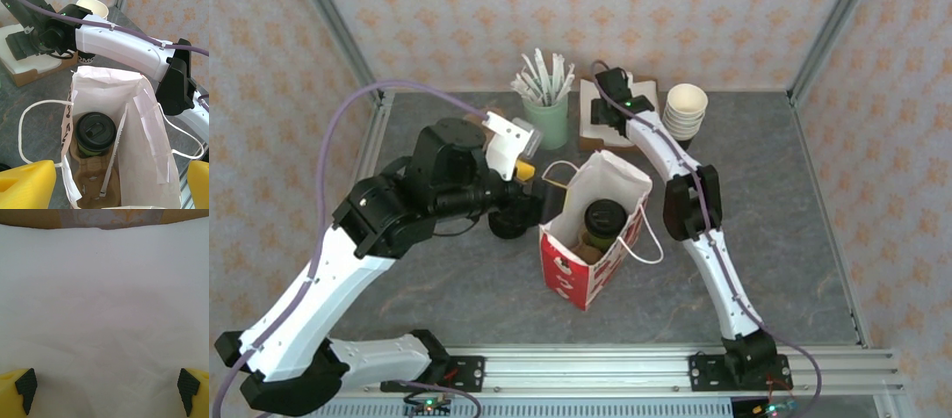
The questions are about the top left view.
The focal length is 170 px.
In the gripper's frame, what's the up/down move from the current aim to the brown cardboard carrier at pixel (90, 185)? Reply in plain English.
Looks like 286 mm down.
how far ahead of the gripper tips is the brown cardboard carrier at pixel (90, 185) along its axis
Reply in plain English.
219 mm in the pointing direction.
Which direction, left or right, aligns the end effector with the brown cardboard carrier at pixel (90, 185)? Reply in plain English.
Pretty sure it's left.
